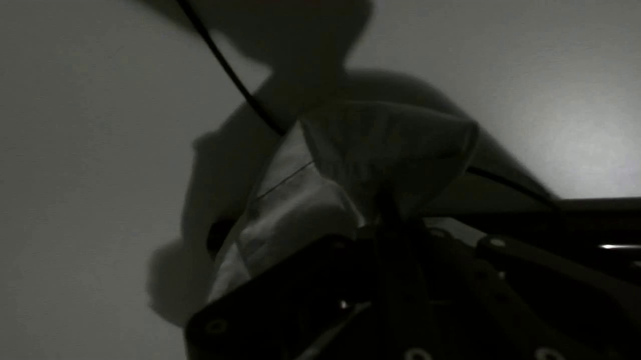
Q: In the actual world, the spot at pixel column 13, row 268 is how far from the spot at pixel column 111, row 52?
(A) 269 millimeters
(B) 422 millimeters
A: A
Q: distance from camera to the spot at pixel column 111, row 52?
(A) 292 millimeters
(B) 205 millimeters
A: B
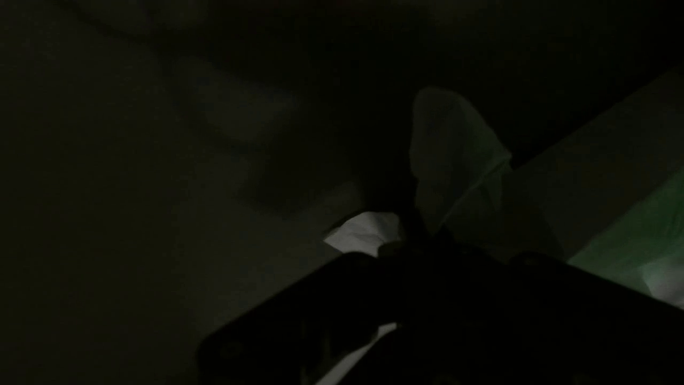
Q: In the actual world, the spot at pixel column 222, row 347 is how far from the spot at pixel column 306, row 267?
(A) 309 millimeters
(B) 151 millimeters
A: B
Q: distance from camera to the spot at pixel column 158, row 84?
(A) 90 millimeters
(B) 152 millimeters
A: B
